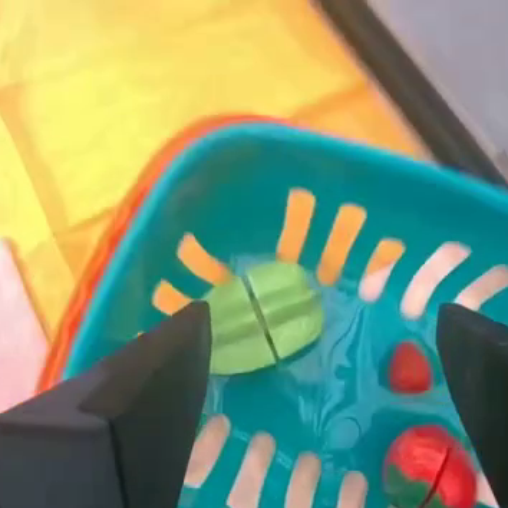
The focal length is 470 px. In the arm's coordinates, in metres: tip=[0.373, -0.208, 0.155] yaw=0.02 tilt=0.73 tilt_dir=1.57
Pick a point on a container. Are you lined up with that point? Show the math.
Container: pixel (505, 287)
Where the gripper would land if it went straight down: (285, 396)
Gap right in the image ≈ 0.111 m
Gap up in the image ≈ 0.051 m
Image right, in the arm's axes = (cos(yaw), sin(yaw)) = (cos(0.02), sin(0.02)) = (1.000, 0.020)
Image up, in the arm's axes = (-sin(yaw), cos(yaw)) = (-0.020, 1.000)
Move = gap right × image right + gap up × image up = 0.111 × (1.000, 0.020) + 0.051 × (-0.020, 1.000) = (0.110, 0.053) m
New position = tip + move = (0.373, -0.208) + (0.110, 0.053) = (0.483, -0.155) m
Distance to move = √(0.110² + 0.053²) = 0.122 m
Lined up (within 0.02 m)? 0.122 ≥ 0.02, so no
